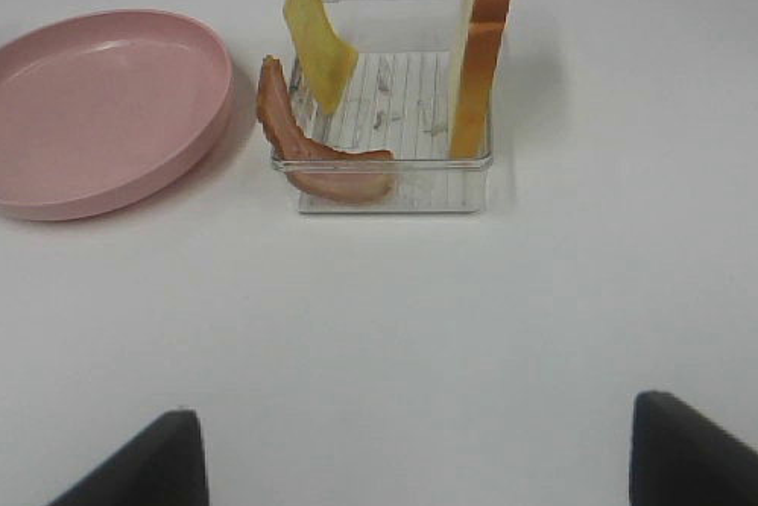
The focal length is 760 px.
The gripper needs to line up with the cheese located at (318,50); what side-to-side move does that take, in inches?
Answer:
The arm's lateral step to align the jaws with the cheese located at (318,50) is 2.1 inches to the left.
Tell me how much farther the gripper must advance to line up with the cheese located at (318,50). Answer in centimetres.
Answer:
In the gripper's forward direction, the gap from the tips to the cheese located at (318,50) measures 44.5 centimetres.
